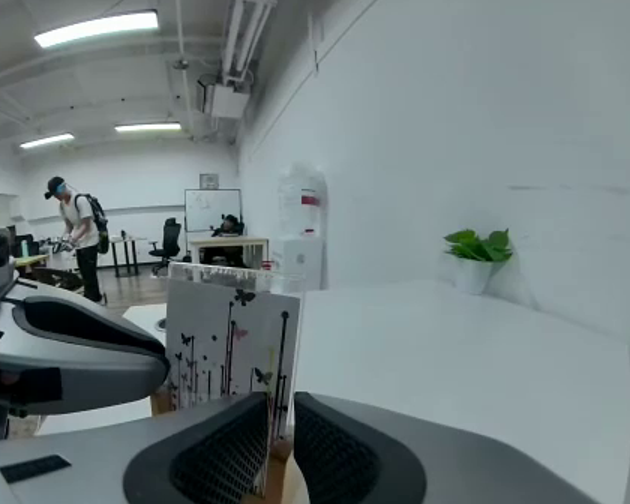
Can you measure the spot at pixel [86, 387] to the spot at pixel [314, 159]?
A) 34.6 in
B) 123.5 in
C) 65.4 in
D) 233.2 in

C

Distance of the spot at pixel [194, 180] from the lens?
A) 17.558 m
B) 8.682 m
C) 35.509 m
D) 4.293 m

D

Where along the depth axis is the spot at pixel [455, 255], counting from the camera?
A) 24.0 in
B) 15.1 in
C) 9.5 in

A

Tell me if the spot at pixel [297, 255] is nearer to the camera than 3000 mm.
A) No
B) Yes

B

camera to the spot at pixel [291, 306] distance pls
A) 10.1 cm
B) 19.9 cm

A

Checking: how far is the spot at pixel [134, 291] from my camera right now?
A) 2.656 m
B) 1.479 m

A

